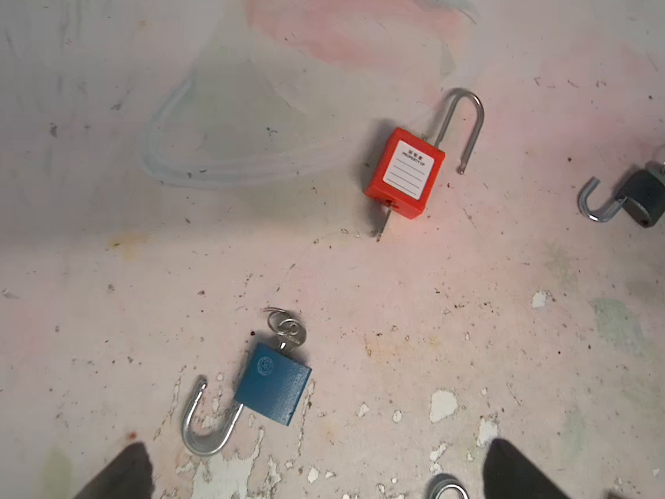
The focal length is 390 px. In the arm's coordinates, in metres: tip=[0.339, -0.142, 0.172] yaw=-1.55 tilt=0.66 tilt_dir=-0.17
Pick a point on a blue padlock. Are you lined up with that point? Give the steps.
Blue padlock: pixel (275, 391)
Going straight down, the gripper lands at: (272, 370)
Gap right in the picture: about 0.002 m
Gap up in the picture: about -0.011 m
Picture right, in the arm's axes = (cos(yaw), sin(yaw)) = (cos(-1.55), sin(-1.55)) = (0.021, -1.000)
Picture up, in the arm's axes = (-sin(yaw), cos(yaw)) = (1.000, 0.021)
Move = gap right * picture right + gap up * picture up = 0.002 * (0.021, -1.000) + (-0.011) * (1.000, 0.021) = (-0.011, -0.002) m
Target = tip + move = (0.339, -0.142) + (-0.011, -0.002) = (0.328, -0.144) m
Length of the move = sqrt((-0.011)^2 + (-0.002)^2) = 0.011 m
Lined up (within 0.02 m)? 0.011 < 0.02, so yes
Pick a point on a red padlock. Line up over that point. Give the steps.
Red padlock: pixel (402, 171)
Going straight down, the gripper lands at: (272, 370)
Gap right in the picture: about 0.083 m
Gap up in the picture: about 0.118 m
Picture right, in the arm's axes = (cos(yaw), sin(yaw)) = (cos(-1.55), sin(-1.55)) = (0.021, -1.000)
Picture up, in the arm's axes = (-sin(yaw), cos(yaw)) = (1.000, 0.021)
Move = gap right * picture right + gap up * picture up = 0.083 * (0.021, -1.000) + 0.118 * (1.000, 0.021) = (0.120, -0.081) m
Target = tip + move = (0.339, -0.142) + (0.120, -0.081) = (0.459, -0.223) m
Length of the move = sqrt(0.120^2 + (-0.081)^2) = 0.145 m
Already lined up (within 0.02 m)? 0.145 >= 0.02, so no
